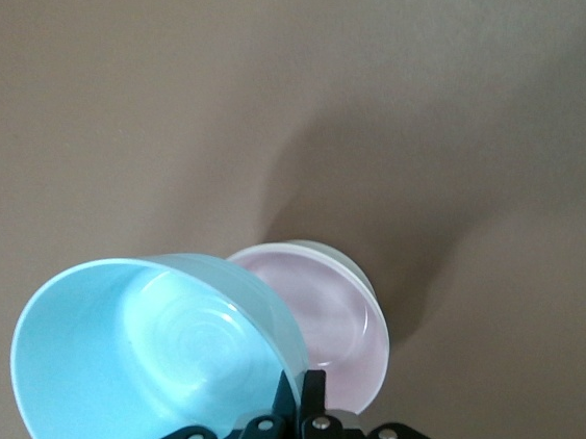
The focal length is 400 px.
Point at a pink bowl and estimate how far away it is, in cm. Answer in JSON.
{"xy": [328, 317], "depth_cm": 25.9}
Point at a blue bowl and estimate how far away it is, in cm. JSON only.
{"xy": [152, 359], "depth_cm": 19.9}
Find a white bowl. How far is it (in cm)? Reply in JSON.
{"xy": [354, 267], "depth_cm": 25.4}
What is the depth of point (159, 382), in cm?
20.1
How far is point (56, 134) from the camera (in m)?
0.28
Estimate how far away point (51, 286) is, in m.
0.15
